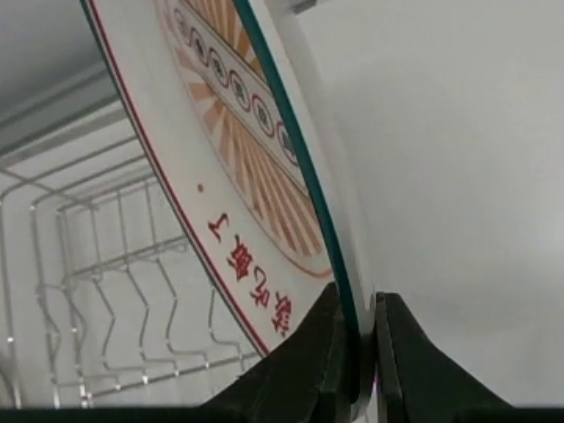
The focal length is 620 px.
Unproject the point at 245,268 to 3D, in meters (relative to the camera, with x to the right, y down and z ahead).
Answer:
(-0.013, 0.020, 0.225)

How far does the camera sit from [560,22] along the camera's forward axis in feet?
1.423

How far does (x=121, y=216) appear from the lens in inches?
23.12

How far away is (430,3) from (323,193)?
1.377ft

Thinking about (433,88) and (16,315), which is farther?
(16,315)

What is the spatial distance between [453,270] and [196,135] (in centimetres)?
27.8

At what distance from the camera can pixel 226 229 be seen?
0.230 metres

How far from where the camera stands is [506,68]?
44.8cm

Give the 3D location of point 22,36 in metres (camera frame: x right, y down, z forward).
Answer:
(-0.233, -0.159, 0.595)

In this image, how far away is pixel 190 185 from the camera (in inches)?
9.43

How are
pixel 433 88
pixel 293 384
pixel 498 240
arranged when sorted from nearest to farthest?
pixel 293 384, pixel 498 240, pixel 433 88

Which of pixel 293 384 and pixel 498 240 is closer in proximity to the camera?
pixel 293 384

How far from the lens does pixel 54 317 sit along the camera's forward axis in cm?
61.7

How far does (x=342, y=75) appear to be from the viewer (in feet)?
1.674

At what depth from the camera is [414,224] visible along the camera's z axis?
0.465 meters

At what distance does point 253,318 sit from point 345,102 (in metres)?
0.316

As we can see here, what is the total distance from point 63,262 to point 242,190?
0.448 m

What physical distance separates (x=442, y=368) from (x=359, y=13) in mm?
463

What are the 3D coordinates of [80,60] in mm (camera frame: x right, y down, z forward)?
(-196, -149, 640)

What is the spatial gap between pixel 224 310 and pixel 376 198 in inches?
6.32

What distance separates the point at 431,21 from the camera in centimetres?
48.1

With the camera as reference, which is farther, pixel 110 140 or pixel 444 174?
pixel 110 140

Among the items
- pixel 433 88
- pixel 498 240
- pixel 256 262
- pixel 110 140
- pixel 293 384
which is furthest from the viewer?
pixel 110 140
